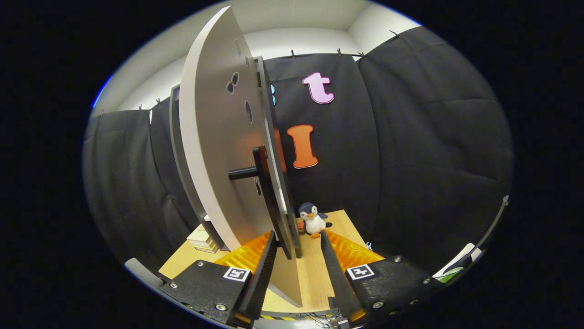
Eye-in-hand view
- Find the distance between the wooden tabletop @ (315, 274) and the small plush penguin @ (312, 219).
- 310 mm
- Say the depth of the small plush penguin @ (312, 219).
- 690 mm
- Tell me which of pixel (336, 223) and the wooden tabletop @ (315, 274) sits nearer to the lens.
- the wooden tabletop @ (315, 274)
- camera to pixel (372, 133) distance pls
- 842 mm
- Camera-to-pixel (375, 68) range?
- 680 mm
